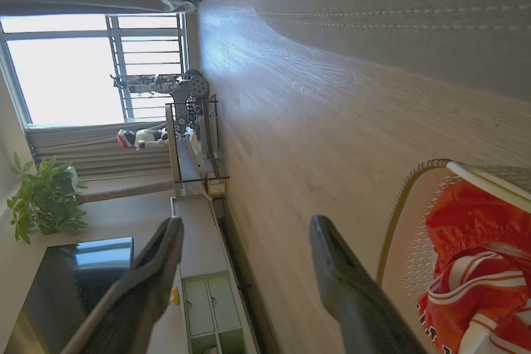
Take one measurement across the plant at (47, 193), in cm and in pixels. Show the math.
Actual size ≈ 70.0 cm
Edge pixels: (7, 201), (73, 188)
Size in the image = √((73 − 7)² + (201 − 188)²) = 67 px
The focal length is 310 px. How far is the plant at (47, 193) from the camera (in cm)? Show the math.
Depth = focal length × actual size / size in the image = 310 × 70.0 / 67 = 323.9 cm
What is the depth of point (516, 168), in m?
0.385
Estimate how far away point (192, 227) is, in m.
2.350
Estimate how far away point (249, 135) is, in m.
1.805
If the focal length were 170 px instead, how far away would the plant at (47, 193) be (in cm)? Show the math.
Depth = focal length × actual size / size in the image = 170 × 70.0 / 67 = 177.6 cm
